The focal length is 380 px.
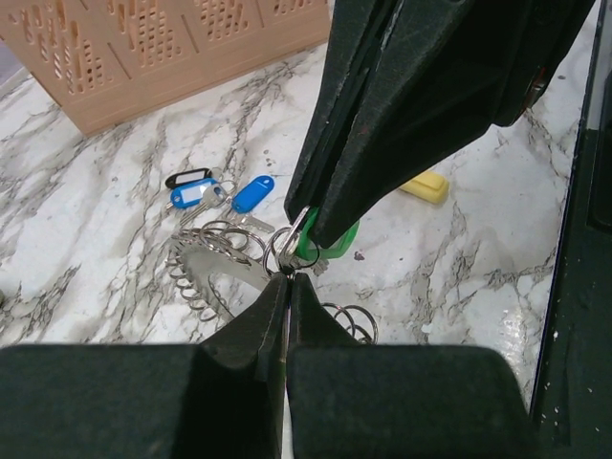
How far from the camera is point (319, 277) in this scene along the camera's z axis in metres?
0.302

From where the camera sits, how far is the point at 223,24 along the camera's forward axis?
408 mm

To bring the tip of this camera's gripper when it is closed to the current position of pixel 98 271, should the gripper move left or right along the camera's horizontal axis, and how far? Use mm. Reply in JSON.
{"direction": "left", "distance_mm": 184}

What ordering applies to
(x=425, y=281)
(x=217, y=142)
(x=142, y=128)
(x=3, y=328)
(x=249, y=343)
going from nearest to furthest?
(x=249, y=343), (x=425, y=281), (x=3, y=328), (x=217, y=142), (x=142, y=128)

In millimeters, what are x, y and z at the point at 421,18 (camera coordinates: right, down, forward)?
(28, -53, 92)

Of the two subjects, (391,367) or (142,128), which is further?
(142,128)

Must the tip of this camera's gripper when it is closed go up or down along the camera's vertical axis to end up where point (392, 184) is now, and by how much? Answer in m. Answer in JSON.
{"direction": "up", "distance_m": 0.036}

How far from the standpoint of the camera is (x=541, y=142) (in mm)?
341

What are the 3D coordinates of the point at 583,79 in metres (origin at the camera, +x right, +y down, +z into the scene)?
(0.277, -0.156, 0.374)

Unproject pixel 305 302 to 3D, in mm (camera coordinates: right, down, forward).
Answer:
(-1, 20, 109)

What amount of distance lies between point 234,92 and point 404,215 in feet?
0.861

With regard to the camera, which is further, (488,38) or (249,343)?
(488,38)

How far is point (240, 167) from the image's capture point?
0.380 meters

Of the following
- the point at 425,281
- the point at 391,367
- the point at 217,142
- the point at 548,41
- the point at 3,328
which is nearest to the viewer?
the point at 391,367

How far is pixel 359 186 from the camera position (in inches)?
4.61

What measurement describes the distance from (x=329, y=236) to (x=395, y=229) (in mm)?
203

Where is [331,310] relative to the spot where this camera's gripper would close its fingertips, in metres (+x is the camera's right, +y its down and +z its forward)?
(0.024, 0.039, 0.137)

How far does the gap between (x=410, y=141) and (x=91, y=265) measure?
1.063 feet

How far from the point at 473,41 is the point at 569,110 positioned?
12.64 inches

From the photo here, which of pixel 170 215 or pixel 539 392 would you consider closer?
pixel 539 392

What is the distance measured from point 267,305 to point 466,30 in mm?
100

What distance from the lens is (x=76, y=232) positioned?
36.7cm

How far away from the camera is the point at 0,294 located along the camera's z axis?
0.333m

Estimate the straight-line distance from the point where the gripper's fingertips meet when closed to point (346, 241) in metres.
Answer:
0.028

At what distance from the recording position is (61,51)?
1.201 ft

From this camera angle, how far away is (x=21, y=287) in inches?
13.41

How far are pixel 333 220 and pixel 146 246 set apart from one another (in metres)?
0.276
